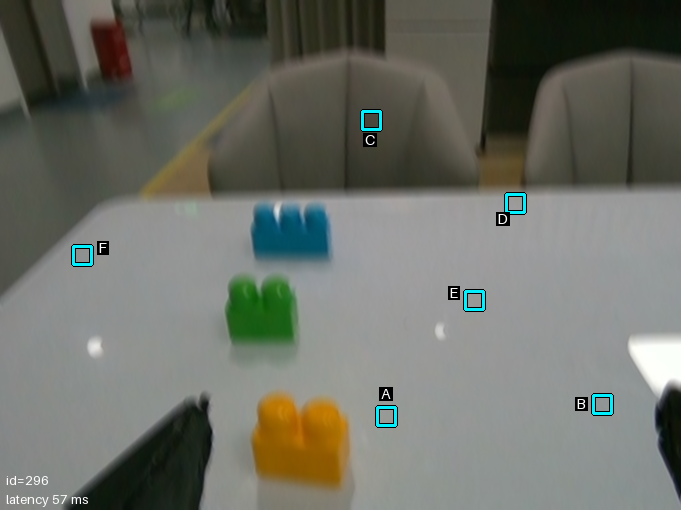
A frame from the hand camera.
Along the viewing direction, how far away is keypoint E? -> 0.602 m
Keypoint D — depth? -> 0.833 m
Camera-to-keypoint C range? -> 1.036 m
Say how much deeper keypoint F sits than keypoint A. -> 0.294 m
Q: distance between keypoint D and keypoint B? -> 0.437 m
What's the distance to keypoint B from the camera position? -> 0.450 m
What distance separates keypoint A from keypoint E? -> 0.204 m
